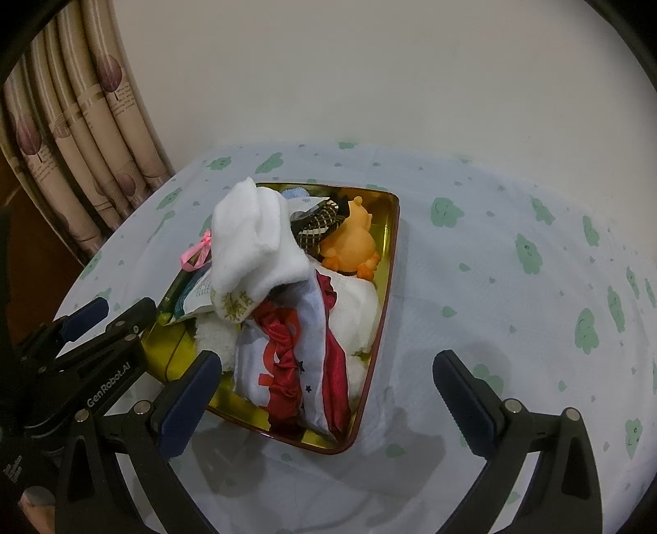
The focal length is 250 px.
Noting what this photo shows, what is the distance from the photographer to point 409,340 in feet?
0.669

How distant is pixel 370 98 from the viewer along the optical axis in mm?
337

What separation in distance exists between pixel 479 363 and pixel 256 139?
54.6 cm

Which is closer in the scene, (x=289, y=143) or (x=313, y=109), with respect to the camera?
(x=313, y=109)

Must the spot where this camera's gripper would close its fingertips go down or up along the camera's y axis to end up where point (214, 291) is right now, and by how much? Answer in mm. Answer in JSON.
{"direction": "up", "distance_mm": 30}

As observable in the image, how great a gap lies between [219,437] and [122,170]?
2.542 ft

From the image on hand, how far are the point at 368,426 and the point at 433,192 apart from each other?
31.3 cm

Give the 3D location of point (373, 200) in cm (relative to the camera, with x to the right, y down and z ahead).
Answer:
(4.5, -7.8, 24.5)

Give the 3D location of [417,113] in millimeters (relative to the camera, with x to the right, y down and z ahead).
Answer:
(141, -262, 329)

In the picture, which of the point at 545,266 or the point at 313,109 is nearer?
the point at 545,266

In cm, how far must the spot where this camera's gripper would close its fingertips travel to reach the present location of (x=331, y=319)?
3.8

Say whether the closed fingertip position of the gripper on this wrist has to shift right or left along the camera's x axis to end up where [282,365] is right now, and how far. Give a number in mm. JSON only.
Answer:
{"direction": "left", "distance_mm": 28}

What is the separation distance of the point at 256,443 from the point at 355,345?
0.111m

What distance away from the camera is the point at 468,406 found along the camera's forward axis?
0.070 meters

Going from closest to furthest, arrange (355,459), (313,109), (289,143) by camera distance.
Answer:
(355,459) → (313,109) → (289,143)

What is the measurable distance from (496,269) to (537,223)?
0.146 metres

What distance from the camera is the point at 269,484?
142 millimetres

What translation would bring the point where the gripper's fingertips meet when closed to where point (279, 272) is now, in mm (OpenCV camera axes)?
(-26, -40, -1)

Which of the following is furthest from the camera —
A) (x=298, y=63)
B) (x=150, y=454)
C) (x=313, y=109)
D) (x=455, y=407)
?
(x=313, y=109)

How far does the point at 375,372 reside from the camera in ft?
0.626

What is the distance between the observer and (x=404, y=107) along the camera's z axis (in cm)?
32.8

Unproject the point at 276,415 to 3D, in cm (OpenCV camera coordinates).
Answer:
(-3.1, 8.2, 13.6)

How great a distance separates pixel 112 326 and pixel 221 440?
12.2cm

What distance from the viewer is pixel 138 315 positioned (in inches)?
5.63

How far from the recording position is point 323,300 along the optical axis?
13.6 cm

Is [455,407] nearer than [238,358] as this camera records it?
Yes

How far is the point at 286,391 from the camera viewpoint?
0.446 feet
